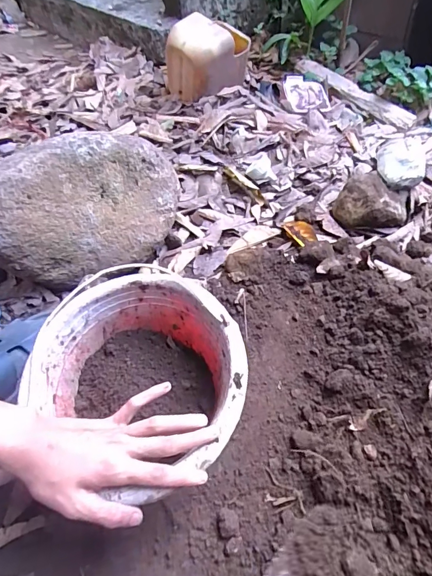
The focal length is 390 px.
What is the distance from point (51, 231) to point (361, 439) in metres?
0.537

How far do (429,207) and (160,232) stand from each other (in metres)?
0.553

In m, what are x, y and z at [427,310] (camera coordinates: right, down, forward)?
(0.312, 0.030, 0.567)

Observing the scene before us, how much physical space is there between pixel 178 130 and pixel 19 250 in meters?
0.527

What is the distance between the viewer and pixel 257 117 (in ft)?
3.029

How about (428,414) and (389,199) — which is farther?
(389,199)

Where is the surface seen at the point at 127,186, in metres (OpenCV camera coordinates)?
(-0.153, -0.181, 0.668)

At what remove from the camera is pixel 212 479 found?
0.557 meters

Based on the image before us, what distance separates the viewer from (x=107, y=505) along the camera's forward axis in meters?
0.401

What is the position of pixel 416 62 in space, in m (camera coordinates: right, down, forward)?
(0.534, -0.602, 0.933)

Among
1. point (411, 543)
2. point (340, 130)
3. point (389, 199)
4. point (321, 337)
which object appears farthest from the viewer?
point (340, 130)

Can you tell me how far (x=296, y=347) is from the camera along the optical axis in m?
0.641

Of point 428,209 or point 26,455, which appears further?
point 428,209

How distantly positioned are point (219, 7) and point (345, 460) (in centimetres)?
129.3

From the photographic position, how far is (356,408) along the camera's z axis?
554 millimetres

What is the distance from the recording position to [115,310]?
0.558 meters

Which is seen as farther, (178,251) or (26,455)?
(178,251)

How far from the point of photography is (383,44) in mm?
1020

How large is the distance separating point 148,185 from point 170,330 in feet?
0.865

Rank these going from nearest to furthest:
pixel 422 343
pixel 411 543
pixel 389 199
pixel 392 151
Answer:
1. pixel 411 543
2. pixel 422 343
3. pixel 389 199
4. pixel 392 151

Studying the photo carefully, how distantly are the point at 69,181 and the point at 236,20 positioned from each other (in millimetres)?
1017

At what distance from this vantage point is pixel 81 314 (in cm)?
52.6

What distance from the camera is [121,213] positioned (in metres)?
0.670
